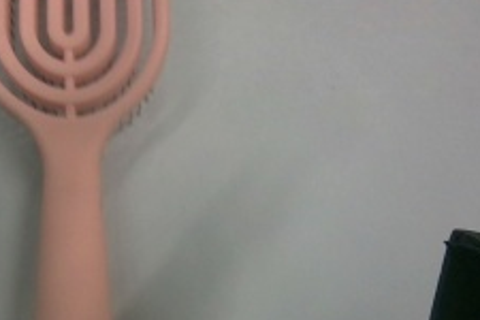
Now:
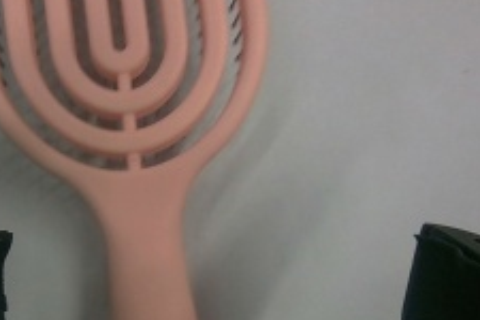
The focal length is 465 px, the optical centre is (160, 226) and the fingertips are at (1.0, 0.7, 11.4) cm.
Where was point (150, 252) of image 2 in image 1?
[74, 175]
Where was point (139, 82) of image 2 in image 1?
[79, 57]
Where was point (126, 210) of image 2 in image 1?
[61, 145]
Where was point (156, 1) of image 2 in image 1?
[99, 5]
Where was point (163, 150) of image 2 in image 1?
[93, 107]
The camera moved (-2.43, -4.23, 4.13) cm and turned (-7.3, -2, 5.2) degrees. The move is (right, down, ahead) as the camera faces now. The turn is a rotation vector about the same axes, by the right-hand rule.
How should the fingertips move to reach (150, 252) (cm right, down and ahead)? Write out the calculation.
Same point in image 1: (74, 175)
Lens distortion: small
Without the rotation = (74, 175) rotated by (7.3, 2, -5.2) degrees = (82, 122)
Disparity in y = 122 - 252 = -130 px
Pixels from centre = 122 - 226 = -104 px
Depth = (focal length × move down - pixels from centre × move ahead) / disparity = (465 × (-4.23) - (-104) × 4.13) / (-130) = (-1966.95 - (-429.52)) / (-130) = -1537.43 / (-130) = 11.8 cm
Right of the camera = (x - centre x) × depth / focal length = (150 - 160) × 11.8 / 465 = -0.3 cm
Down from the camera = (y - centre y) × depth / focal length = (252 - 226) × 11.8 / 465 = 0.7 cm
From the fingertips = (right, down, depth) - fingertips = (-0.3, 0.7, 11.8) - (1.0, 0.7, 11.4) = (-1.3, 0.0, 0.4) cm
Would the fingertips close on that exact spot? yes
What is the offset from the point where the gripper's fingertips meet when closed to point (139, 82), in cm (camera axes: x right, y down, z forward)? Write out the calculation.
Same point in image 1: (79, 57)
Lens distortion: small
Without the rotation = (79, 57) rotated by (7.3, 2, -5.2) degrees = (73, -4)
Disparity in y = -4 - 82 = -86 px
Pixels from centre = -4 - 226 = -230 px
Depth = (focal length × move down - pixels from centre × move ahead) / disparity = (465 × (-4.23) - (-230) × 4.13) / (-86) = (-1966.95 - (-949.9)) / (-86) = -1017.05 / (-86) = 11.8 cm
Right of the camera = (x - centre x) × depth / focal length = (139 - 160) × 11.8 / 465 = -0.5 cm
Down from the camera = (y - centre y) × depth / focal length = (82 - 226) × 11.8 / 465 = -3.7 cm
From the fingertips = (right, down, depth) - fingertips = (-0.5, -3.7, 11.8) - (1.0, 0.7, 11.4) = (-1.5, -4.4, 0.4) cm
Would the fingertips close on that exact spot? no
